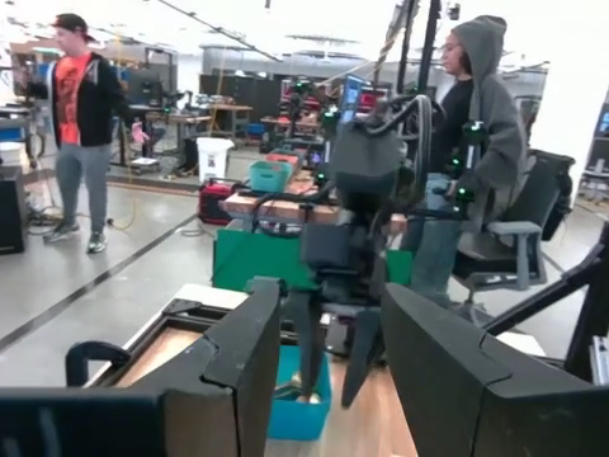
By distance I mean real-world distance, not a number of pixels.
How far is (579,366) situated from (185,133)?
5598 millimetres

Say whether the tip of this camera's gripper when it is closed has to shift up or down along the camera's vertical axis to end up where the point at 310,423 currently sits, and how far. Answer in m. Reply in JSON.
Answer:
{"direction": "down", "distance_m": 0.232}

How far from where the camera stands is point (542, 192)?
85.82 inches

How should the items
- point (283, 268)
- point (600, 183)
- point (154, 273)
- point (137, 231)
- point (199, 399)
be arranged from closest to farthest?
point (199, 399) < point (283, 268) < point (154, 273) < point (137, 231) < point (600, 183)

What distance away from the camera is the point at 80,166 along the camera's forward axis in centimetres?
314.3

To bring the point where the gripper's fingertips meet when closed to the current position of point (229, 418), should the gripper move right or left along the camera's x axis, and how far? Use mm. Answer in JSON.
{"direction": "left", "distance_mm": 18}

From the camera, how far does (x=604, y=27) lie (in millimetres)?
4326

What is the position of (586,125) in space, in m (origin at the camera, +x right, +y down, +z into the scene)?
(3.106, -1.137, 4.541)

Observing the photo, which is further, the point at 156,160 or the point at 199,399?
the point at 156,160

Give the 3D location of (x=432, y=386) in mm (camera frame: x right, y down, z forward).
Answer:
(24, 30, 77)

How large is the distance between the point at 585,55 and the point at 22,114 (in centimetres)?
572.9

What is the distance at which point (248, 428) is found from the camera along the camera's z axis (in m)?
0.067

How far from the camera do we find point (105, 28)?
16.817ft

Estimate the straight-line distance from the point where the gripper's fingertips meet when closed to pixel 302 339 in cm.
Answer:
26.5

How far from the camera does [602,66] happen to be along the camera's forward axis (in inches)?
173.69

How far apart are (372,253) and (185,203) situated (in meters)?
4.766

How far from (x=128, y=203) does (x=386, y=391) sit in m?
4.654

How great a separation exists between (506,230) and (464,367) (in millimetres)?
2207

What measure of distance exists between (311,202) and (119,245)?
2.329 m

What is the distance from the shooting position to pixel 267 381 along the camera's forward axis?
0.273ft

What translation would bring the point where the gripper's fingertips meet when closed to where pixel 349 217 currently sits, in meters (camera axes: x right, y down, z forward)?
(0.034, -0.030, 0.274)

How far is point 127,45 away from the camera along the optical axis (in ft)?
17.235

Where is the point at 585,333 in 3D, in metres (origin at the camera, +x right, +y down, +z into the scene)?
(0.456, 0.170, 0.667)

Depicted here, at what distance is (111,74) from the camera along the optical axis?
2.947m

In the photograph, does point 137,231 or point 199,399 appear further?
point 137,231

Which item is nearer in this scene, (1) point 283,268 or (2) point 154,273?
(1) point 283,268

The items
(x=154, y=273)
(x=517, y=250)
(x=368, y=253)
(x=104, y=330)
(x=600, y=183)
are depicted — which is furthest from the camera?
(x=600, y=183)
